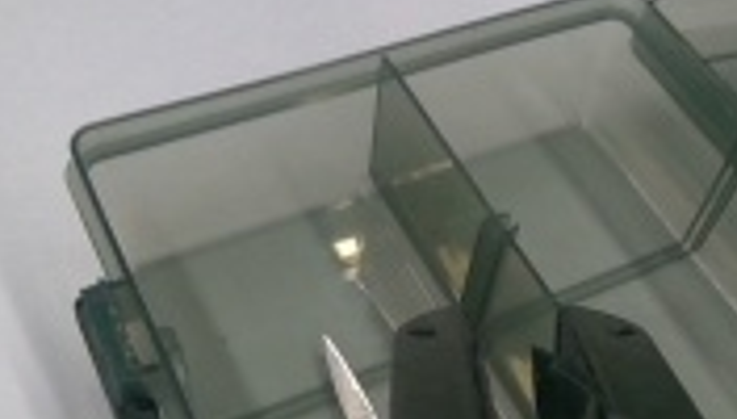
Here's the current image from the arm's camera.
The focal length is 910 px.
(1) what's the real distance the point at (718,224) to the point at (18,257)
(in centimetres) Round it. Return JSON.
Solution: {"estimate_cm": 16}
(2) what's the real distance the point at (630,199) to the point at (366,324)
(in centimetres) Round it. Return JSON.
Solution: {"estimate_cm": 8}
(3) what's the real distance the point at (182,52) to the point at (697,303)
(in centimetres) Round it. Return JSON.
Solution: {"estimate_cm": 15}
(4) If I'm looking through this camera, how far away is the point at (18,257) (centimetres)? Round it. Return JSON.
Solution: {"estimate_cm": 20}
(5) Camera-to-point at (366,324) range (centimetres)? Round it. Return JSON.
Solution: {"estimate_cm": 20}
(6) Tell me how far into the scene the point at (697,303) sits, measured from the camera. (in centimetres) Round it. Return JSON.
Solution: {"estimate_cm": 20}
